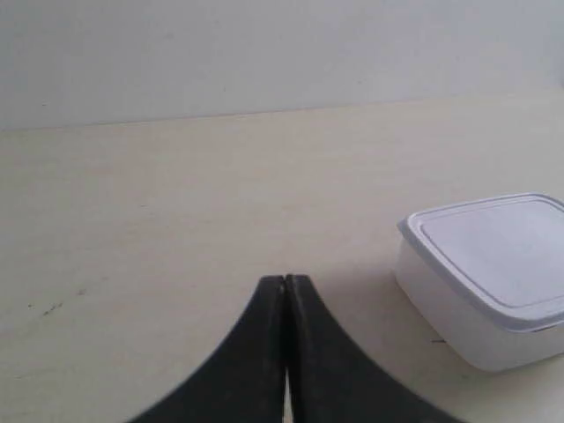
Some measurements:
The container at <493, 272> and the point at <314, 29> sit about 48 centimetres from each other.
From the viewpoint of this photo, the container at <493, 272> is 33 centimetres away.
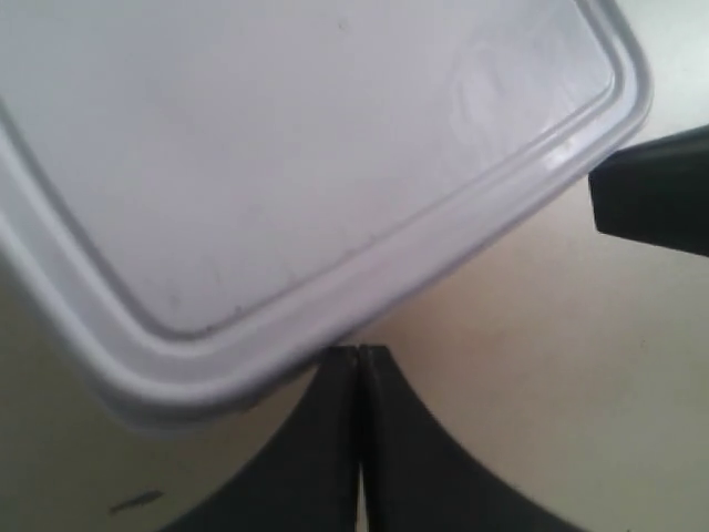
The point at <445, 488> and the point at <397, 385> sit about 3 centimetres from each other.
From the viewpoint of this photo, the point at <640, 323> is 23 centimetres away.
